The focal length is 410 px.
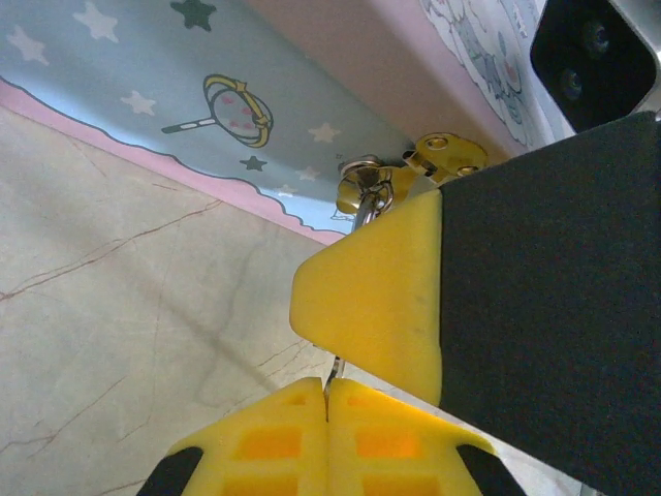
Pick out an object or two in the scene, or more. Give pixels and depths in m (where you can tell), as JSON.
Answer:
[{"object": "thin greyish metal key", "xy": [334, 369]}, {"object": "pale blue cartoon-printed box", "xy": [155, 84], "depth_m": 0.081}]

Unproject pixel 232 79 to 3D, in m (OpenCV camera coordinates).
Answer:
(-0.018, -0.033, 0.079)

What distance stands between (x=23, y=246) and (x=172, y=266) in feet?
0.108

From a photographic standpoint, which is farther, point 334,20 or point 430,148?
point 430,148

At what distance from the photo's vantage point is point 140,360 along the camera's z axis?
0.312 feet

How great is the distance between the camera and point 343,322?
0.080 metres

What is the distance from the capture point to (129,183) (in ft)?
0.337

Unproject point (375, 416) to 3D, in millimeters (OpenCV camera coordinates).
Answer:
(9, 30, 73)

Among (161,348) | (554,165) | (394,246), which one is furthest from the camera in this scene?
(161,348)

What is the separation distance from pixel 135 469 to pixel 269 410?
0.039 m

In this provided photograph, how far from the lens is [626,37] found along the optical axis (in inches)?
3.99

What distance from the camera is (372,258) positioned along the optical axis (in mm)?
77

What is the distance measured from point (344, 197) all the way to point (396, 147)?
2.2cm

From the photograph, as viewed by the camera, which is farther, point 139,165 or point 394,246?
point 139,165

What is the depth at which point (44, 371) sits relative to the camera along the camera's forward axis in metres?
0.081

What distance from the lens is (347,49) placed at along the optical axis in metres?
0.068

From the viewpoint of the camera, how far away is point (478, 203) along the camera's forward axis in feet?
0.202

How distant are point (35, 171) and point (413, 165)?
85 mm
